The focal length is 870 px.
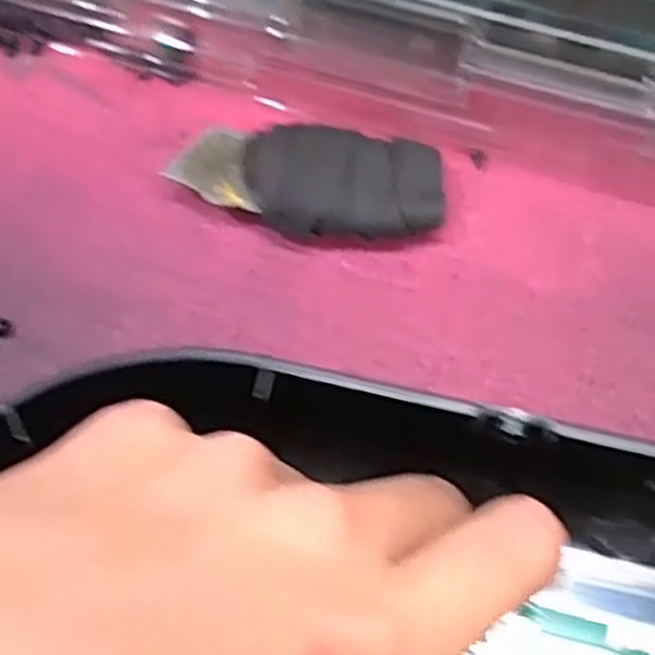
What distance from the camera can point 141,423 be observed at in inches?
6.59

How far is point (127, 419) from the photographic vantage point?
169mm

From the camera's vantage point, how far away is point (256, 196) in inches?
9.15

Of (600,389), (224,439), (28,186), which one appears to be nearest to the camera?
(224,439)

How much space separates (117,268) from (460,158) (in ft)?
0.336

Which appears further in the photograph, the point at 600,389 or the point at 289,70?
the point at 289,70

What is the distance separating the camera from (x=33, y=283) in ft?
0.787

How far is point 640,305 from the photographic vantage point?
0.769 feet

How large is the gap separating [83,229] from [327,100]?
0.081m

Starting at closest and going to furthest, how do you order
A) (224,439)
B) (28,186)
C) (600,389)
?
(224,439)
(600,389)
(28,186)

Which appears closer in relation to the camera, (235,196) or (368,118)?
(235,196)

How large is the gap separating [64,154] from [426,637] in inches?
6.96

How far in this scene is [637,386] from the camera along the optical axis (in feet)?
0.749

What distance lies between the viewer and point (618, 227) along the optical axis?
241 millimetres

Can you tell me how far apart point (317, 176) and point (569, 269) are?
0.238 feet

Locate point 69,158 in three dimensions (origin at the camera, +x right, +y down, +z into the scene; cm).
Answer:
(-7.5, -4.9, 25.5)

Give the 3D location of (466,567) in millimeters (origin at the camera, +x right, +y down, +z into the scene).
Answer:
(25, 43, 154)

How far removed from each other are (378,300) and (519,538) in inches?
3.60

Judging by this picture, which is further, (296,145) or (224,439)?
(296,145)

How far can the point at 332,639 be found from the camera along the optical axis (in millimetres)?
137

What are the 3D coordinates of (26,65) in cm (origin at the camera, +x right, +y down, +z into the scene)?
(-9.1, -7.9, 26.6)

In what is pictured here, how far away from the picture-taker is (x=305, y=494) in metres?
0.152

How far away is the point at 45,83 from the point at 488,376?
6.22 inches
